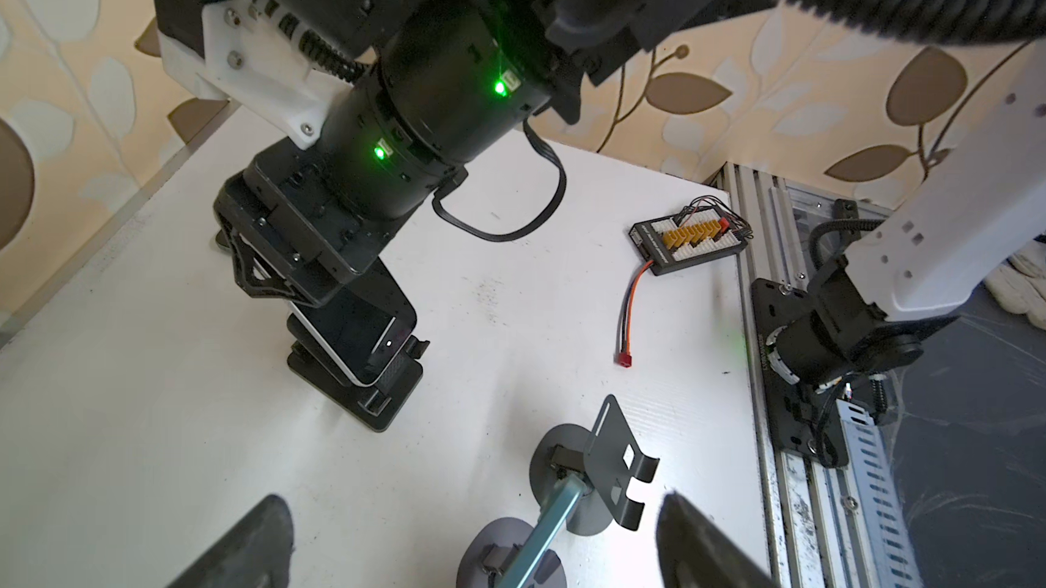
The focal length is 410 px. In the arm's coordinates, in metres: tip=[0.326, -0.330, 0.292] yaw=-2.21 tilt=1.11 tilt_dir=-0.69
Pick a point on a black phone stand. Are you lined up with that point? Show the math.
Black phone stand: pixel (379, 402)
Where the gripper would land if it went straight down: (443, 580)
Offset right in the image ≈ -0.056 m
Offset up in the image ≈ 0.103 m
Image right, in the arm's axes = (cos(yaw), sin(yaw)) = (cos(-2.21), sin(-2.21)) = (-0.597, -0.803)
Image up, in the arm's axes = (-sin(yaw), cos(yaw)) = (0.803, -0.597)
Move = offset right · image right + offset up · image up = -0.056 · (-0.597, -0.803) + 0.103 · (0.803, -0.597) = (0.116, -0.017) m
New position = tip + move = (0.326, -0.330) + (0.116, -0.017) = (0.442, -0.347) m
Length of the move = √(0.116² + (-0.017)²) = 0.117 m
Lined up (within 0.02 m)? 0.117 ≥ 0.02, so no
